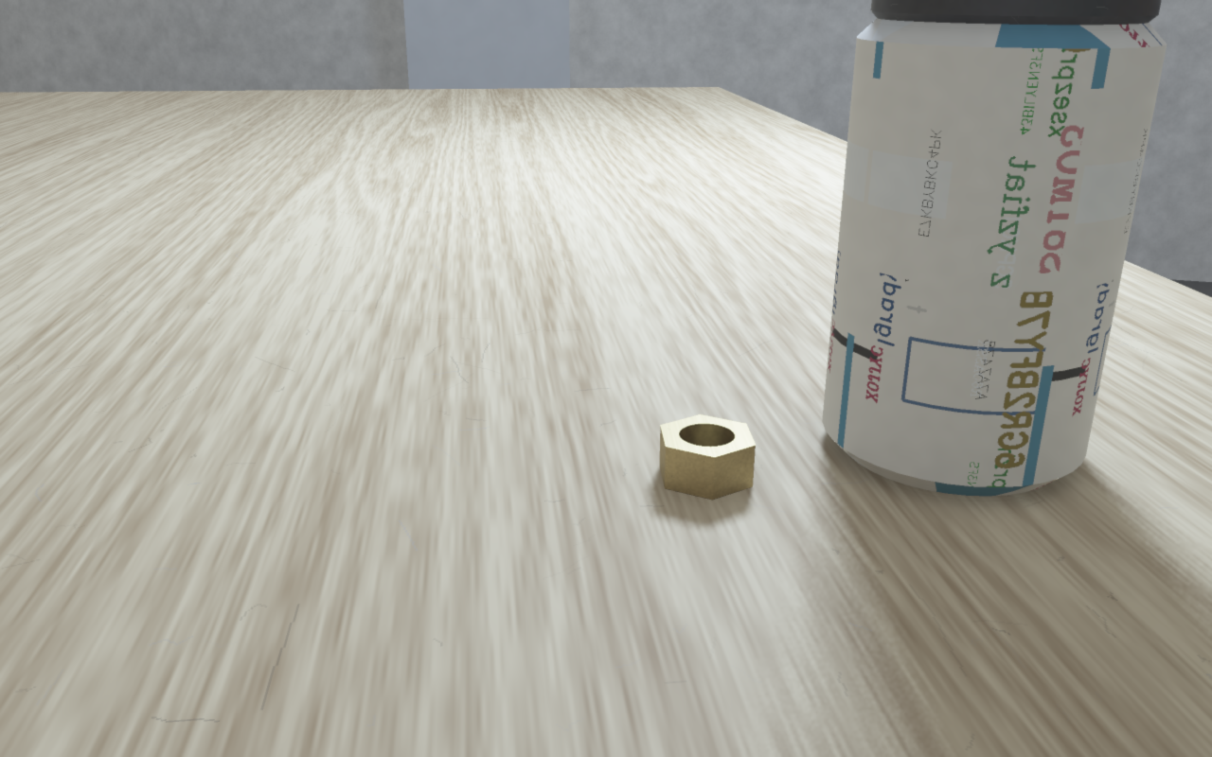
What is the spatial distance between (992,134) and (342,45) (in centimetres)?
333.5

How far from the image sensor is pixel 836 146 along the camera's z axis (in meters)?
0.903

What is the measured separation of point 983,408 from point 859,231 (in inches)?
2.31

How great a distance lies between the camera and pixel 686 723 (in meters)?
0.200

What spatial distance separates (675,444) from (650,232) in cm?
31.9

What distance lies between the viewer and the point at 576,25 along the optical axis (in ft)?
10.093

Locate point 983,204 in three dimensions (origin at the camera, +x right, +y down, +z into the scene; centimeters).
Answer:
(9.5, -4.4, 25.4)

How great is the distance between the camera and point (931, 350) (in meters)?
0.272

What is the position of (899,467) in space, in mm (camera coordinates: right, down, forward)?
(83, 25, 288)

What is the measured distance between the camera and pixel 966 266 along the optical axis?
261 millimetres

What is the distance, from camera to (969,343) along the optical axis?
0.877ft

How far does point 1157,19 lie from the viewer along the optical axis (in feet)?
8.871

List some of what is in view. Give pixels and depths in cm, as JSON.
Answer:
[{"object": "jar", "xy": [985, 235], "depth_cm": 25.7}]

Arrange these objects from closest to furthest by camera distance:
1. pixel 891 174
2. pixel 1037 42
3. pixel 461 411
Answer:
pixel 1037 42
pixel 891 174
pixel 461 411

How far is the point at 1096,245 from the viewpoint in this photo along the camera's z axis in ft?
0.854

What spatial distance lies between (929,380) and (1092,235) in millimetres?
54

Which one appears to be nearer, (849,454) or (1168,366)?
(849,454)

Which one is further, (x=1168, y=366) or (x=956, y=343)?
(x=1168, y=366)
